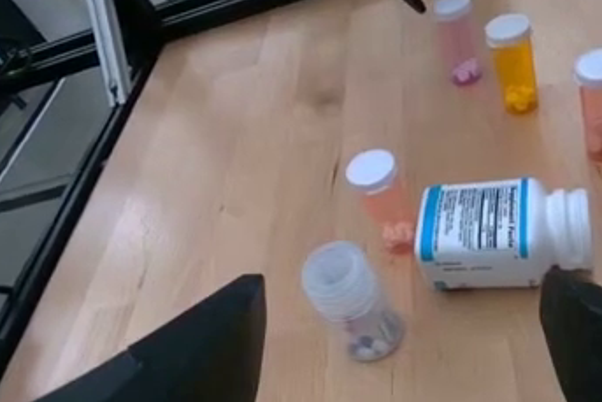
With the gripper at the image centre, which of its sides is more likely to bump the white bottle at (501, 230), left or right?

right

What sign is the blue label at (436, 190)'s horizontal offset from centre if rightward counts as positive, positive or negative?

positive

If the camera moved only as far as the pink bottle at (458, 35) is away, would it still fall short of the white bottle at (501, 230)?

no

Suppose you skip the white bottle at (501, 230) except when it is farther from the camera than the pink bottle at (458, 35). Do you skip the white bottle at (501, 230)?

yes

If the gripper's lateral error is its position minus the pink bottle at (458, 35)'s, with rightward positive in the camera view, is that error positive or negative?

negative

